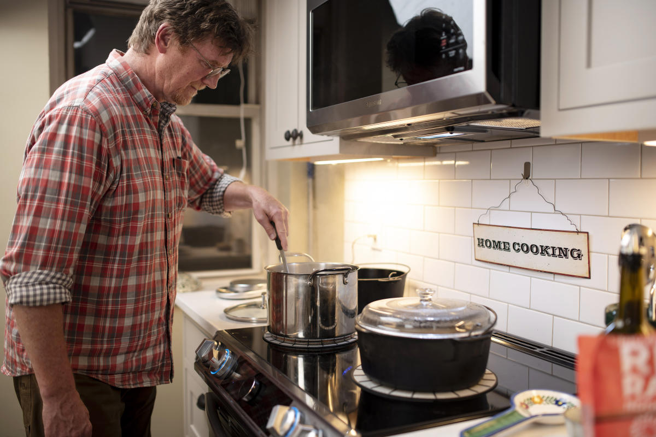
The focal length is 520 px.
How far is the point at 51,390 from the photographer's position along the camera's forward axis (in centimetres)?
110

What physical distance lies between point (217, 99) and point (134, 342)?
5.83 feet

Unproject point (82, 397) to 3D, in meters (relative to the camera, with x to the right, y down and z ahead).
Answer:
(-0.59, 0.43, 1.25)

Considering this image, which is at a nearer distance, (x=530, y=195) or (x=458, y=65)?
(x=458, y=65)

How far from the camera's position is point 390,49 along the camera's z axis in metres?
1.29

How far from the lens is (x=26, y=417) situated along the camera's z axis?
1.28 meters

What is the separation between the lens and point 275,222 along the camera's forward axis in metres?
1.61

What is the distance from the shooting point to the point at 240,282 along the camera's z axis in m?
2.25

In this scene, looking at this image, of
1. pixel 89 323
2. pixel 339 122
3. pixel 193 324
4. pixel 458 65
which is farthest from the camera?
pixel 193 324

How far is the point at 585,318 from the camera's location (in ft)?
4.25

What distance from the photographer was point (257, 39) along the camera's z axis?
2.86m

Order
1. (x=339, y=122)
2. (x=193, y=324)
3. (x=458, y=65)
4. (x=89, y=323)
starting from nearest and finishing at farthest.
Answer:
1. (x=458, y=65)
2. (x=89, y=323)
3. (x=339, y=122)
4. (x=193, y=324)

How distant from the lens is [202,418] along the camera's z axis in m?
1.80

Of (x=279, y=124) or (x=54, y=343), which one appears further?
(x=279, y=124)

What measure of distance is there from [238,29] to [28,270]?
2.56 feet

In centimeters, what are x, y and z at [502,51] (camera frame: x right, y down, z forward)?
(34, -33, 101)

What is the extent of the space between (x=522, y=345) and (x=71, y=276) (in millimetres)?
1152

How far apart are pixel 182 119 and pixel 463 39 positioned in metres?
2.03

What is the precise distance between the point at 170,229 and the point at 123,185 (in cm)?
21

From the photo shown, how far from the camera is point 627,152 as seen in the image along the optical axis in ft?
3.91

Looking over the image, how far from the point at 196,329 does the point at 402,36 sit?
1.30 meters

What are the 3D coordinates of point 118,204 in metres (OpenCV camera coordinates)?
(-0.50, -0.03, 1.24)

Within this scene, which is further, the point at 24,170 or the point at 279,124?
the point at 279,124
